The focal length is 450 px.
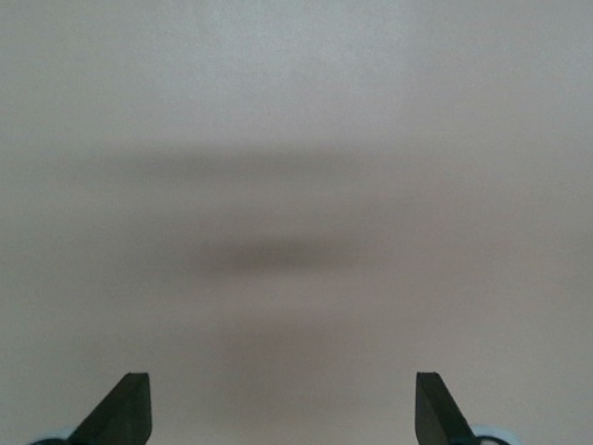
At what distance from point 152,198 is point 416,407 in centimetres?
38.3

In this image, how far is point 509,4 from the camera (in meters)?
0.41

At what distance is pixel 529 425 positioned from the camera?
0.57 meters

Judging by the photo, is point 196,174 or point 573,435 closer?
point 196,174

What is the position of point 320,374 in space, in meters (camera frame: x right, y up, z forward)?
(0.030, -0.181, 0.542)

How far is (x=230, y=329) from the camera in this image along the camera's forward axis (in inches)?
20.55

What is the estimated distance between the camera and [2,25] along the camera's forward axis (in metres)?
0.41

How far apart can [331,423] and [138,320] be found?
264 mm

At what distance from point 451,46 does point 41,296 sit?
50.3 cm

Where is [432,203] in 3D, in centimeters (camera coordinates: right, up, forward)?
(14.6, 2.1, 47.7)

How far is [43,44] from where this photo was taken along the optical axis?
418 mm

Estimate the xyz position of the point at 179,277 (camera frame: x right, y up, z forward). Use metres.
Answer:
(-0.127, -0.060, 0.502)

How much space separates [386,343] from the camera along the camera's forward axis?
532 mm

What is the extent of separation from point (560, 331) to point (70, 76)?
1.990 ft

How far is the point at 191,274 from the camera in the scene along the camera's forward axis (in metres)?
0.50

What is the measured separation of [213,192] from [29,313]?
0.25m

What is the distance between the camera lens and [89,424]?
12.2cm

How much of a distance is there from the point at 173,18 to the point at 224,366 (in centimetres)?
37.9

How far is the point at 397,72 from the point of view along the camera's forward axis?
43.4 cm
